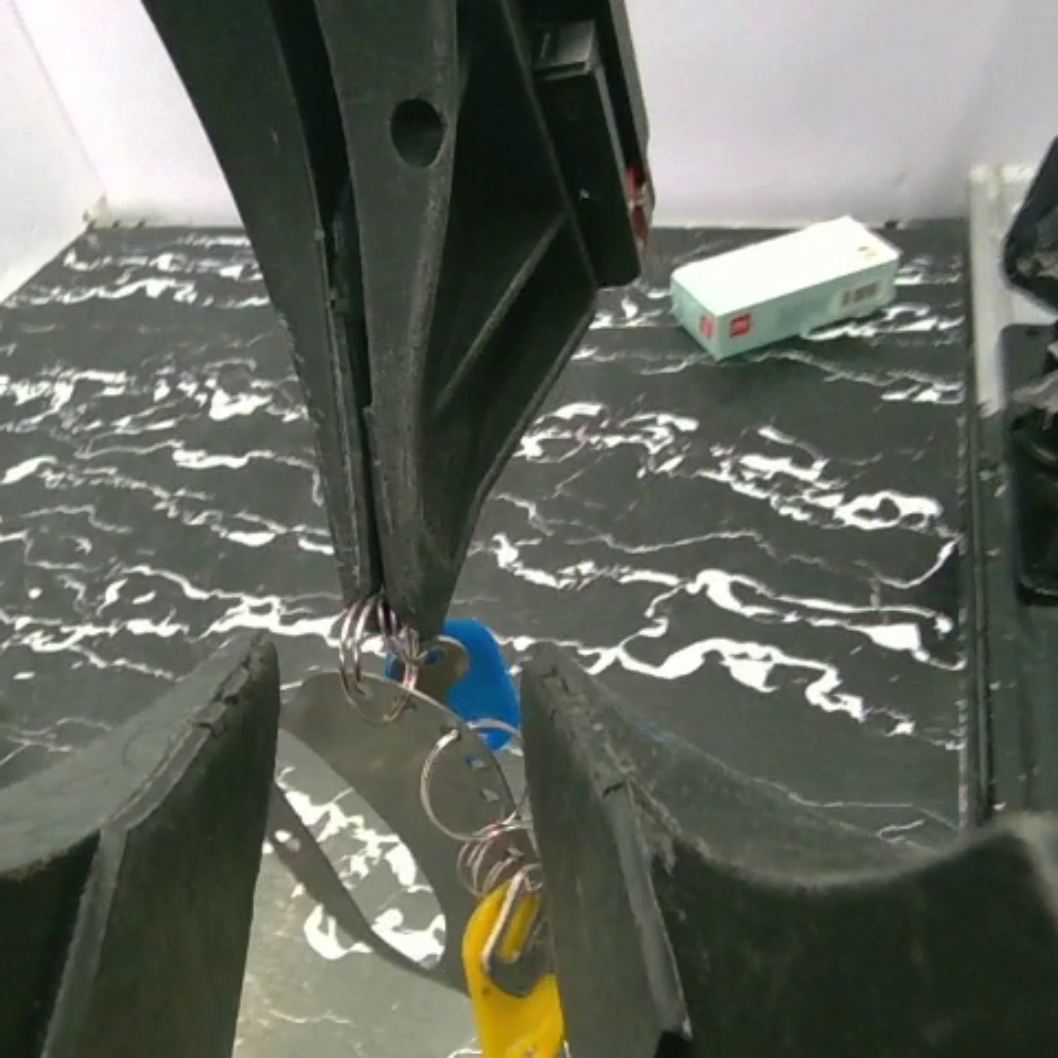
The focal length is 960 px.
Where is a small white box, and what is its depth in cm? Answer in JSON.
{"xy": [801, 281], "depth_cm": 54.0}
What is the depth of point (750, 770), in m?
0.363
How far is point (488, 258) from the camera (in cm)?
17.0
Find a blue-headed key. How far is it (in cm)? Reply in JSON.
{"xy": [483, 699], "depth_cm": 17.3}
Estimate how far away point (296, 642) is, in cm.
45.3
